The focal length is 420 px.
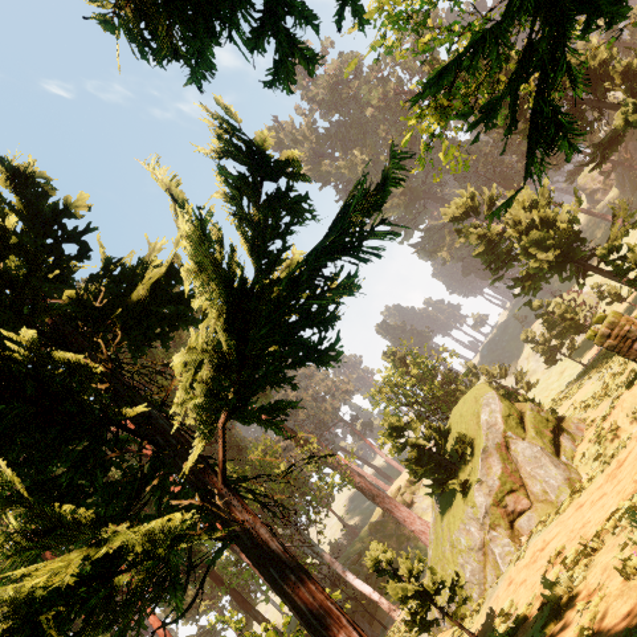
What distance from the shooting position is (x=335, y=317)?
4392 millimetres

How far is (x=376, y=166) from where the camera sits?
254 feet

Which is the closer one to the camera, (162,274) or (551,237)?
(162,274)

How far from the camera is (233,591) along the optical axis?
31.3 m

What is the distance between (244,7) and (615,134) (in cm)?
3803

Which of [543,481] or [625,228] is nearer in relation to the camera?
[543,481]

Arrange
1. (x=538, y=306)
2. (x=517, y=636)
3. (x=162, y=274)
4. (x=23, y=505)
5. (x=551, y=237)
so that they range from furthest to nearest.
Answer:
1. (x=538, y=306)
2. (x=551, y=237)
3. (x=517, y=636)
4. (x=162, y=274)
5. (x=23, y=505)

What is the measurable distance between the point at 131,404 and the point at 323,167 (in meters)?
81.4

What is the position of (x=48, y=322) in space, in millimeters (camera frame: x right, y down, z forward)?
(-3883, 77, 6087)

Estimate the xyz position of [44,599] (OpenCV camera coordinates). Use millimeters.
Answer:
(-1712, 1756, 2497)

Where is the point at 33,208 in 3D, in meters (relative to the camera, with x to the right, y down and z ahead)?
(-4.00, -1.52, 6.08)

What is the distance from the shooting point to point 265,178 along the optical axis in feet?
12.1

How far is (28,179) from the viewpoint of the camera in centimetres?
597

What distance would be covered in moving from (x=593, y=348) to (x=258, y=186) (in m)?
49.8

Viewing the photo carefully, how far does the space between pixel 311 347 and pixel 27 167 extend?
4733 mm

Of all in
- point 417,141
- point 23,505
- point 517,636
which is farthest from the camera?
point 417,141

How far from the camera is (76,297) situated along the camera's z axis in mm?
6654

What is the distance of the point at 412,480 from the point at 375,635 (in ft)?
66.2

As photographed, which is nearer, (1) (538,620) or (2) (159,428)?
(2) (159,428)

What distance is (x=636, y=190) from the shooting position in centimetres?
5979

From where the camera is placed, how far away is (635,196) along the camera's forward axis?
196 feet

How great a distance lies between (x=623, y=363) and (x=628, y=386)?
712cm

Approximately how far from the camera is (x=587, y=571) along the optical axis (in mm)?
6918
